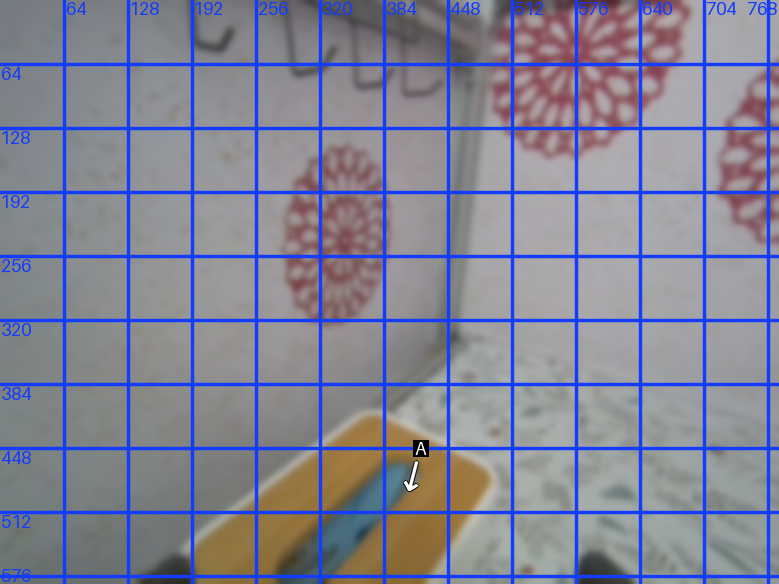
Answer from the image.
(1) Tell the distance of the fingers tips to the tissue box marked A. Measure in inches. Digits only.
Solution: 7.1
